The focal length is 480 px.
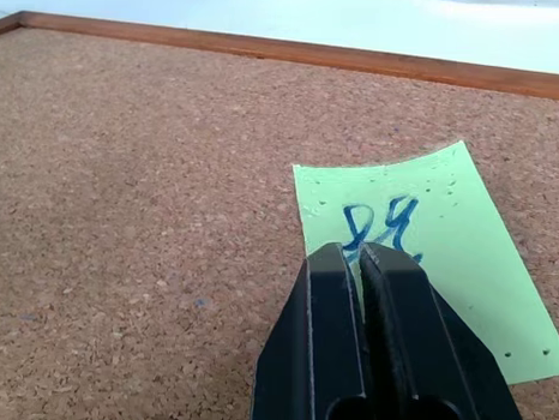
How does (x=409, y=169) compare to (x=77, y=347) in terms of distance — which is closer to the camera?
(x=77, y=347)

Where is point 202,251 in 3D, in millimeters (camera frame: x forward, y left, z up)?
(134, 22, -12)

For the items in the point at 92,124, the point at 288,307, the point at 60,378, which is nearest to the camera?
the point at 288,307

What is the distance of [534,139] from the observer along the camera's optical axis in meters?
0.165

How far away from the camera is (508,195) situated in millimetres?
141

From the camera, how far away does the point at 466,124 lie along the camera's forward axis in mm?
176

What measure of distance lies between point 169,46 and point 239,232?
0.538 ft

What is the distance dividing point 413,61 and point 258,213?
0.116m

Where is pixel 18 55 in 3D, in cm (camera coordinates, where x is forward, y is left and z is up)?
(27.3, 14.5, 8.6)

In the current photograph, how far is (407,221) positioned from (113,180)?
0.100m

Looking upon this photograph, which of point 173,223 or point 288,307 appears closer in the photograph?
point 288,307

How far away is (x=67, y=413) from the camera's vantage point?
0.322 feet

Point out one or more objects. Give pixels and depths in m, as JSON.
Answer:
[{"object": "green note", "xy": [436, 253], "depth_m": 0.117}]

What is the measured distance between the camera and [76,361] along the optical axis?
0.108 m

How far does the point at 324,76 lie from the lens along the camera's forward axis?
219 millimetres

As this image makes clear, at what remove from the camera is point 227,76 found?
0.227m

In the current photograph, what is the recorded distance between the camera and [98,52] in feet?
0.873

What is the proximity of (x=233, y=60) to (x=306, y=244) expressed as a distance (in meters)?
0.142
